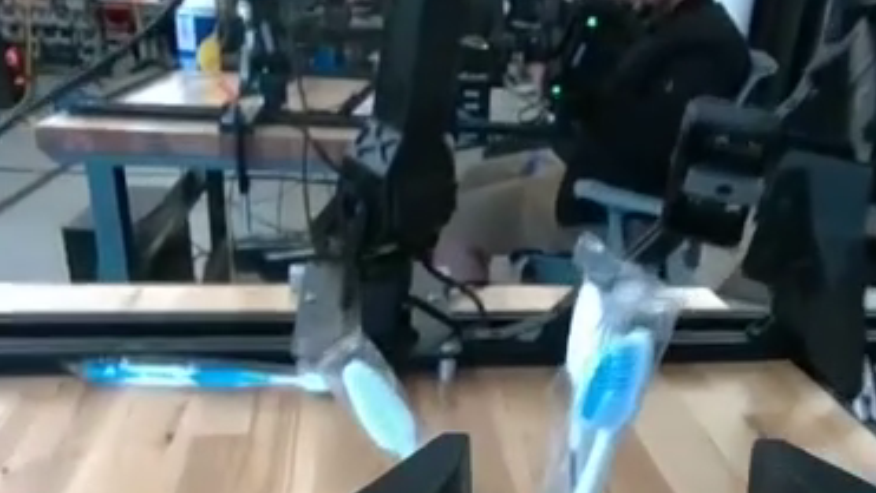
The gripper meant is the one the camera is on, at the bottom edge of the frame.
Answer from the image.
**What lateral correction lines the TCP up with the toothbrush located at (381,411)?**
It's 6.2 centimetres left.

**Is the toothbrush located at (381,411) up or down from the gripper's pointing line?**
Move the gripper down.

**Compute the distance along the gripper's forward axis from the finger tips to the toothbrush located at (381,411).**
That'd be 12.1 centimetres.

